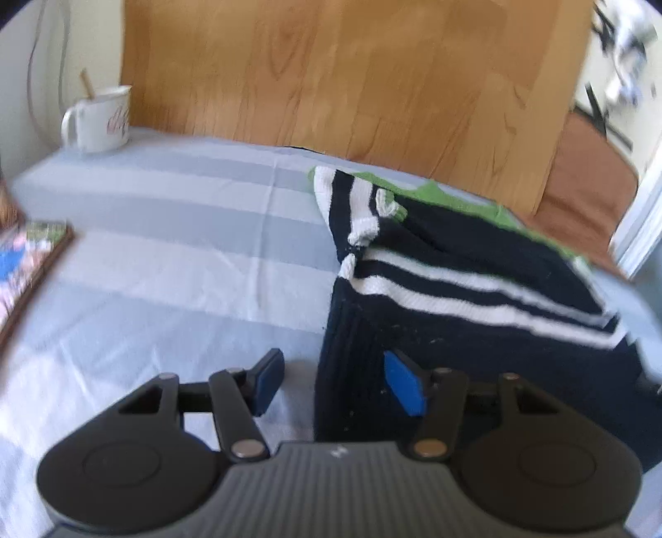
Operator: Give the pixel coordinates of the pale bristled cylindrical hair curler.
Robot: I can't answer that: there isn't a pale bristled cylindrical hair curler in the photo.
